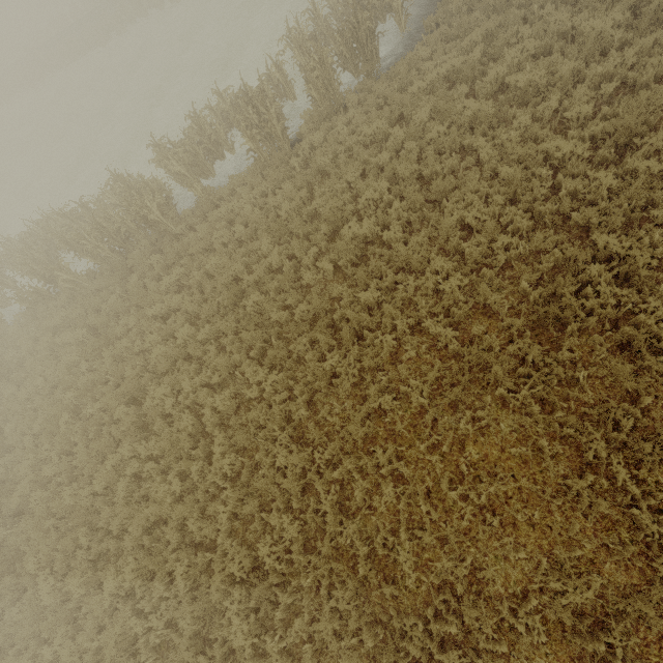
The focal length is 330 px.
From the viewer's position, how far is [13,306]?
53.1ft

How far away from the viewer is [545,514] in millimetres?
5430

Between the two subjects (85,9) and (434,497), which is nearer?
(434,497)

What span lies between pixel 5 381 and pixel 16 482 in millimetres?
5071

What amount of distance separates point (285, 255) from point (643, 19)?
33.5 ft

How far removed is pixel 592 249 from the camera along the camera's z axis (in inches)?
263

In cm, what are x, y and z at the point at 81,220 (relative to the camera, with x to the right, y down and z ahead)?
(-1120, -498, 1484)

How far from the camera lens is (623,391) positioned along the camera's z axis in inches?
222

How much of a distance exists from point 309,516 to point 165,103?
23.6 metres

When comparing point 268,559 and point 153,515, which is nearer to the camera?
point 268,559

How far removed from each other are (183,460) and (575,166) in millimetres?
11281

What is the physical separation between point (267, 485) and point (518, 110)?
1094 cm

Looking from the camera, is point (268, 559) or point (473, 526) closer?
point (473, 526)

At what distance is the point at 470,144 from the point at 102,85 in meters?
31.2

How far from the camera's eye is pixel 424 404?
6.71 m

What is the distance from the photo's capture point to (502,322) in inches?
269

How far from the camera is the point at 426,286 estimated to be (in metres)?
7.83

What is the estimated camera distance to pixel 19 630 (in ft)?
27.5

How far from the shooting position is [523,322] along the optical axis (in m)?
6.47

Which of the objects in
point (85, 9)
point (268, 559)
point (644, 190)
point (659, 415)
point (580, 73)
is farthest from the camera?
point (85, 9)

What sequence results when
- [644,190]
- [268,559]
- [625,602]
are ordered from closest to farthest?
[625,602] → [268,559] → [644,190]
